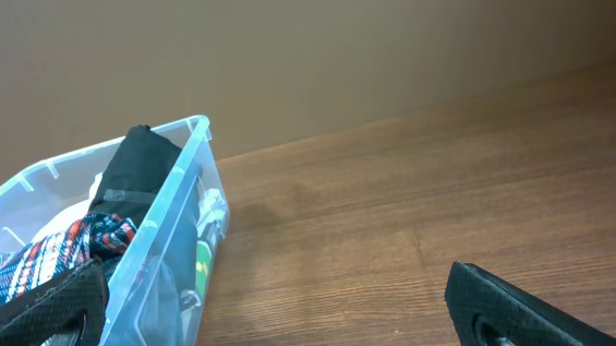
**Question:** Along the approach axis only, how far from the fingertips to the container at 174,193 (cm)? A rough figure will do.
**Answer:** 18 centimetres

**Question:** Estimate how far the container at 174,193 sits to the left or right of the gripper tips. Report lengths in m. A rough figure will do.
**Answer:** Left: 0.09 metres

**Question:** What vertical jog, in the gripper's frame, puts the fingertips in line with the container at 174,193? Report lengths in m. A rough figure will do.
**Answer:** Down: 0.09 metres

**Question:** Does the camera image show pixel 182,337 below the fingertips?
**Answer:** Yes

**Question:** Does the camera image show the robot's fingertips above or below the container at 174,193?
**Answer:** Below

